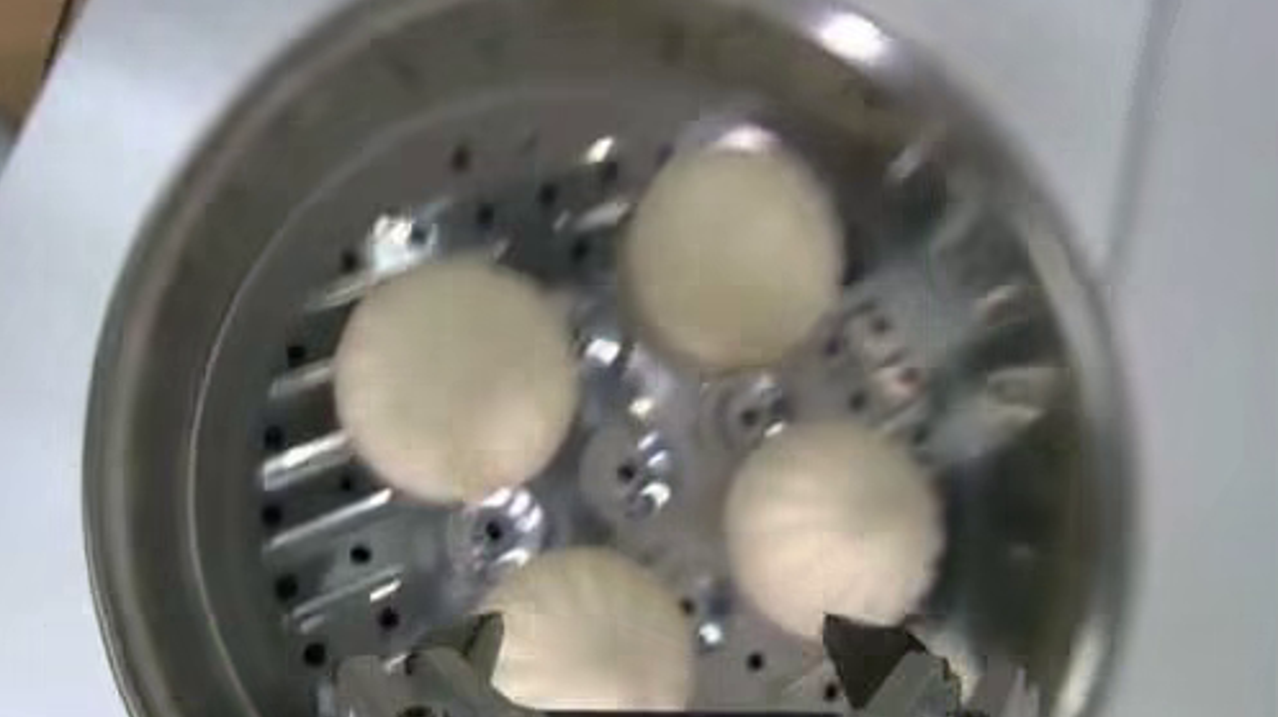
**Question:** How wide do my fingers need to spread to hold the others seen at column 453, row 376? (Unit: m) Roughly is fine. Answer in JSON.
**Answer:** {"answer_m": 0.07}

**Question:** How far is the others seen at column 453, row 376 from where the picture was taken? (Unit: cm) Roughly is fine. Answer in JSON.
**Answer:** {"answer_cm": 25}

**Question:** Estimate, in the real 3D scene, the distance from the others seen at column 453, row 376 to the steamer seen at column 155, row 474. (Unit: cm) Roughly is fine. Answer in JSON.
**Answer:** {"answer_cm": 8}

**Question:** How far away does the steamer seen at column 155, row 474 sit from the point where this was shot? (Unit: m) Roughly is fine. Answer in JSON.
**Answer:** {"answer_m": 0.23}

